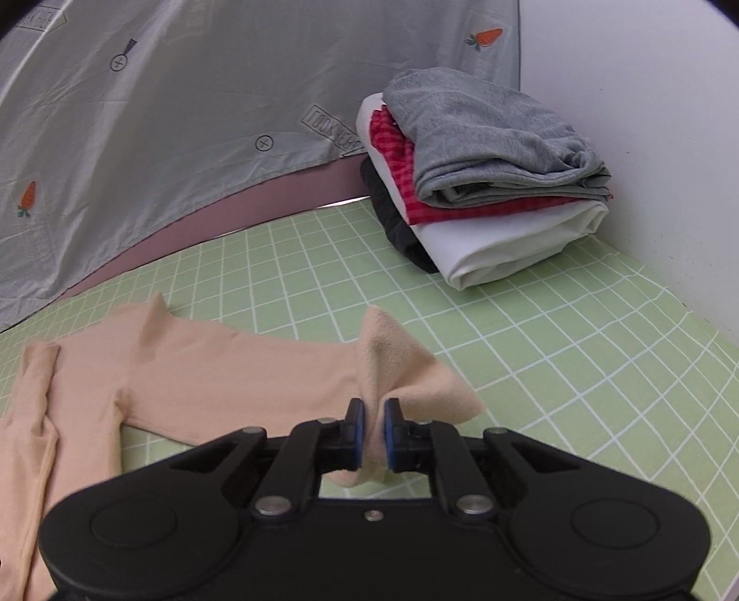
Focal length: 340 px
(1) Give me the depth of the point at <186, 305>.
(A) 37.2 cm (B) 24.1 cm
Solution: A
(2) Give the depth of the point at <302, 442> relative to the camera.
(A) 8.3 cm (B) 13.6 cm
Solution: A
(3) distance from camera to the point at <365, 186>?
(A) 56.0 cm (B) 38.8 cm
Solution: A
